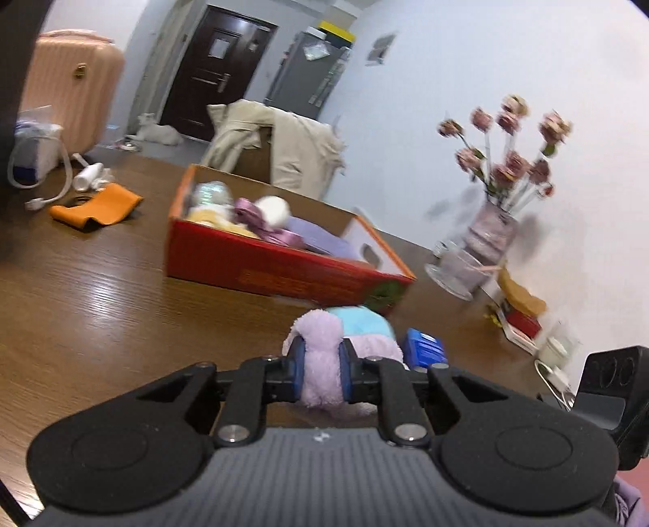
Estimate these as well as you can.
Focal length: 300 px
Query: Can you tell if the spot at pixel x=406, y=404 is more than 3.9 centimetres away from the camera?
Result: yes
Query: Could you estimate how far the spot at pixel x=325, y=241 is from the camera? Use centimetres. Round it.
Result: 52 centimetres
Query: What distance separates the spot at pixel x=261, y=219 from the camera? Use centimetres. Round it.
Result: 42 centimetres
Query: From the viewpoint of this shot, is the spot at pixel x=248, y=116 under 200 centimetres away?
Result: yes
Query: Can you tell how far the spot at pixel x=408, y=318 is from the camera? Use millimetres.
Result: 471 millimetres
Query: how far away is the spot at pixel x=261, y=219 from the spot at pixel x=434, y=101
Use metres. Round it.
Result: 1.30 metres
